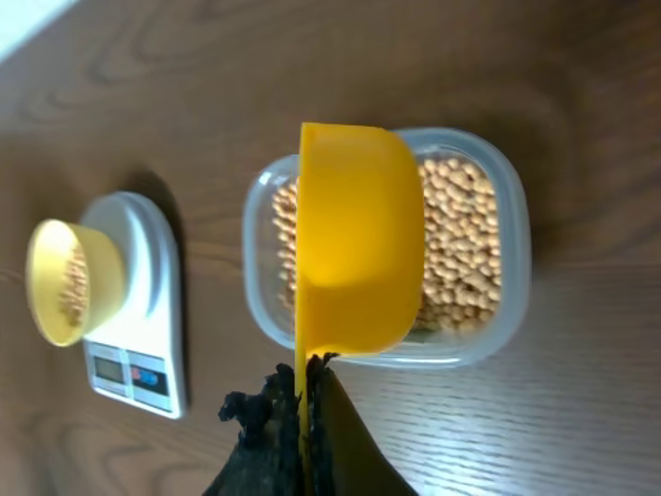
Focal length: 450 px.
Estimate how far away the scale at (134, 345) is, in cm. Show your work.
Physical size ≈ 21.9 cm
Opposite edges: (127, 193), (135, 405)
Apparent size = √((135 − 127)² + (405 − 193)²) = 212 px
Distance from the camera = focal length × physical size ÷ apparent size = 450 × 21.9 ÷ 212 = 46.5 cm
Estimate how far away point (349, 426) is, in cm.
6.9
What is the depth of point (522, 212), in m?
0.195
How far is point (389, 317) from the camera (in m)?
0.102
